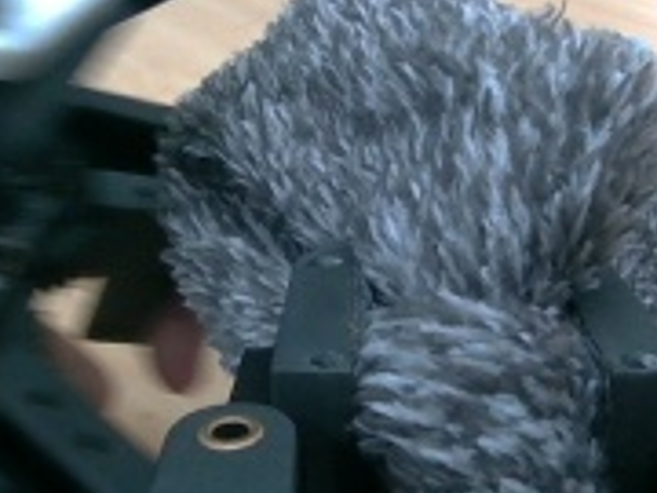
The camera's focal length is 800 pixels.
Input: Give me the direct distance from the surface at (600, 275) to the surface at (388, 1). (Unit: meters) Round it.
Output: I get 0.06 m.
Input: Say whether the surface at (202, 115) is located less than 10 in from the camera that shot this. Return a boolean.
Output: true
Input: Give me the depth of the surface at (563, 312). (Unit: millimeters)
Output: The surface at (563, 312) sits about 89 mm away.
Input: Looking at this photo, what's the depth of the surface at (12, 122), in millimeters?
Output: I'd estimate 101 mm.
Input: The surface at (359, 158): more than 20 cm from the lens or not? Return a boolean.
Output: false
